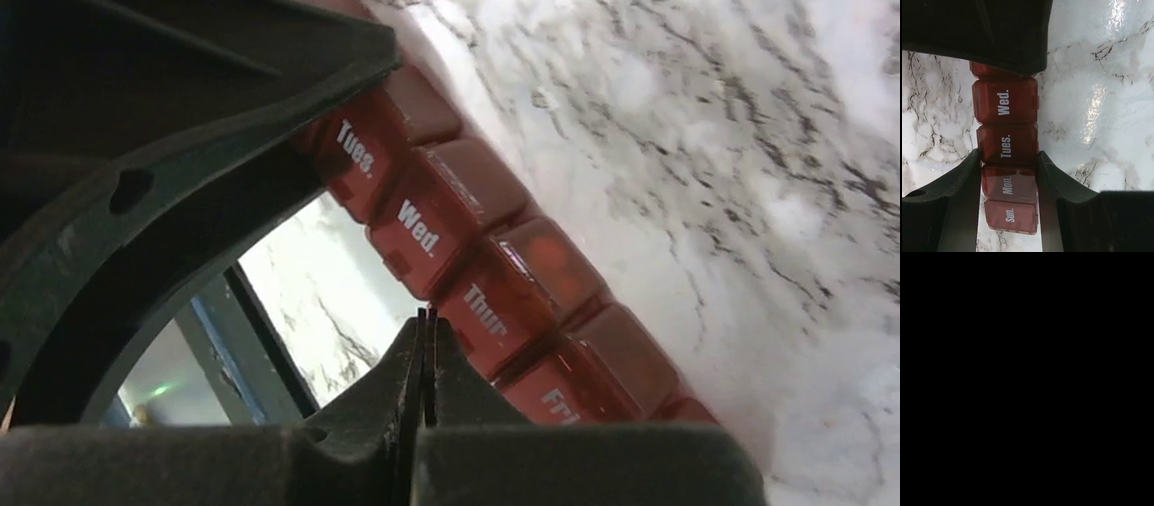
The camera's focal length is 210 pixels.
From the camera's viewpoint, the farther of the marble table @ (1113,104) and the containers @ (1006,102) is the marble table.
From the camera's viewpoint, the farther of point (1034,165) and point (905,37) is point (1034,165).
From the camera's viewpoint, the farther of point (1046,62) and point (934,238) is point (1046,62).
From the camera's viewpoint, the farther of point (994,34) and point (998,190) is point (998,190).
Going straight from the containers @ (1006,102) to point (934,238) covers 79 millimetres.
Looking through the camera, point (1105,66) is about 134 millimetres away.
